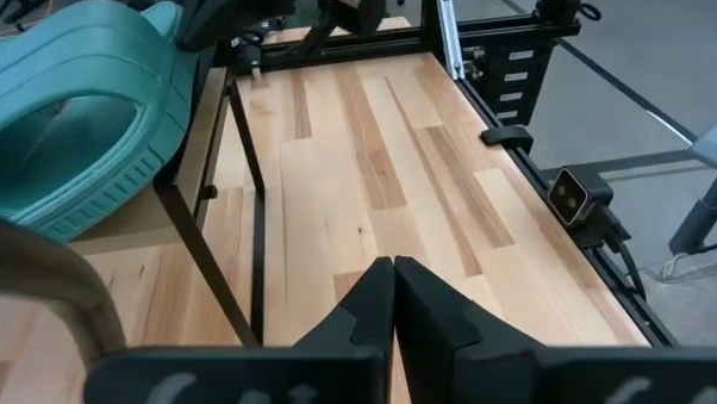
<question>Checking: how far is the surface at (x=680, y=176) from my camera right now?
[A] 137.6 in [B] 35.1 in [C] 69.5 in</question>
<answer>C</answer>
<question>Quick one: depth of the surface at (x=336, y=386)?
[A] 2.0 in [B] 0.9 in [C] 1.3 in [D] 2.9 in</question>
<answer>C</answer>
<question>What's the distance from my viewpoint to the surface at (x=536, y=256)?
[A] 7.1 in [B] 14.3 in [C] 28.9 in [D] 58.5 in</question>
<answer>B</answer>
<question>If I'm looking through this camera, how far away is the surface at (x=560, y=95)?
[A] 45.9 in [B] 92.0 in [C] 65.0 in [D] 32.4 in</question>
<answer>B</answer>
<question>how far away is the surface at (x=574, y=271) from the camera in this shot
[A] 13.8 in [B] 38.4 in [C] 27.3 in [D] 19.4 in</question>
<answer>A</answer>
<question>Tell me the distance between the camera and the surface at (x=375, y=209).
[A] 16.5 in [B] 8.7 in</question>
<answer>A</answer>
<question>For this image, determine the depth of the surface at (x=488, y=49).
[A] 68.5 in [B] 28.4 in [C] 44.1 in [D] 18.3 in</question>
<answer>B</answer>
